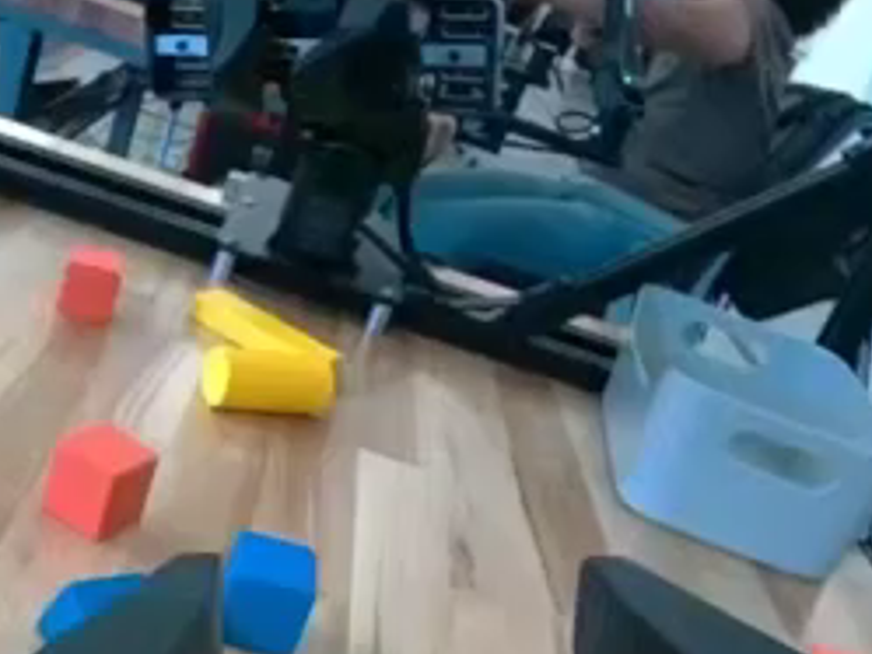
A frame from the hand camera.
The red-orange cube at (103,459) is roughly 0.036m across.
The distance between the camera and the red-orange cube at (103,459) comes out to 0.427m.
